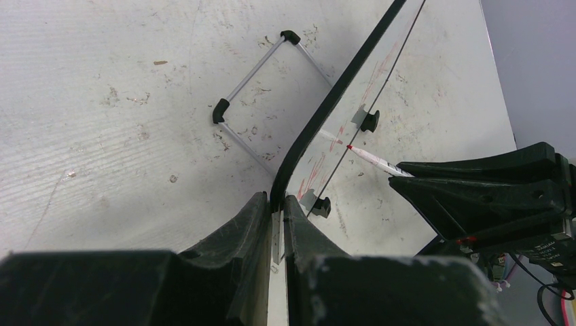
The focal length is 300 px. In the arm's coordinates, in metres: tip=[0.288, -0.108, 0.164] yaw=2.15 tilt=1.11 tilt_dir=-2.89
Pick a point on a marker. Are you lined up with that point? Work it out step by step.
Marker: at (378, 162)
Going straight down, the gripper lands at: (193, 200)
Offset right in the picture ≈ 0.151 m
Offset up in the picture ≈ 0.040 m
Picture right, in the arm's axes = (cos(yaw), sin(yaw)) = (cos(2.15), sin(2.15)) = (-0.547, 0.837)
Picture up, in the arm's axes = (-sin(yaw), cos(yaw)) = (-0.837, -0.547)
Move = offset right · picture right + offset up · picture up = 0.151 · (-0.547, 0.837) + 0.040 · (-0.837, -0.547) = (-0.116, 0.105) m
Target = tip + move = (0.288, -0.108) + (-0.116, 0.105) = (0.172, -0.003) m
Length of the move = √((-0.116)² + 0.105²) = 0.156 m
Lined up (within 0.02 m)? 0.156 ≥ 0.02, so no
